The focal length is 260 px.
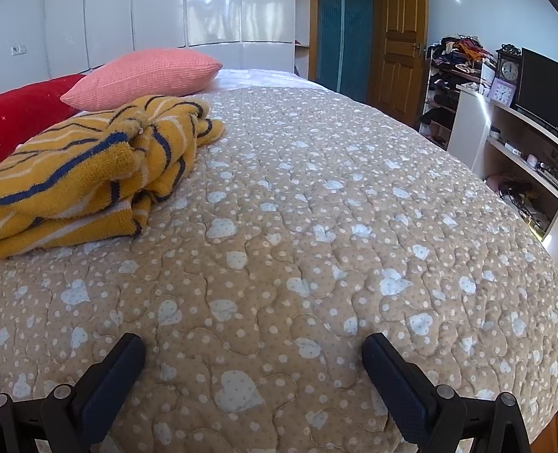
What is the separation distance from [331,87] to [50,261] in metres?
3.437

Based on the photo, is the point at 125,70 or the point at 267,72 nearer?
the point at 125,70

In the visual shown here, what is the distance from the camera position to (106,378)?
0.060m

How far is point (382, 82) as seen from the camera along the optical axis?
260.1cm

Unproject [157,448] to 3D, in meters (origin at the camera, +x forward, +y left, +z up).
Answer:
(0.062, 0.043, -0.081)

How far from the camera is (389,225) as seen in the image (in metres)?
0.167

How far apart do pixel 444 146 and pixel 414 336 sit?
7.639ft

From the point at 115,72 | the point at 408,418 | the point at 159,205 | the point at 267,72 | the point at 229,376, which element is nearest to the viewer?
the point at 408,418

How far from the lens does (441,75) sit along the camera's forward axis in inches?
63.04

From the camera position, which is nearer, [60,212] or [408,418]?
[408,418]

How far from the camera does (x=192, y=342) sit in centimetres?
9.9

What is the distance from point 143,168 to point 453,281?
0.199 metres

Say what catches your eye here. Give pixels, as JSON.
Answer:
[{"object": "wooden door", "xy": [399, 38]}]

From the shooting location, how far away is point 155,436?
66mm

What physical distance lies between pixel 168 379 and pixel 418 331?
0.386 feet

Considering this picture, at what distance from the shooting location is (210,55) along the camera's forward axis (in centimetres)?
174.8

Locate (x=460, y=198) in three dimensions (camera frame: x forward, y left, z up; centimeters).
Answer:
(22.0, -18.6, 3.4)

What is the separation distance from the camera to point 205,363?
0.302 ft
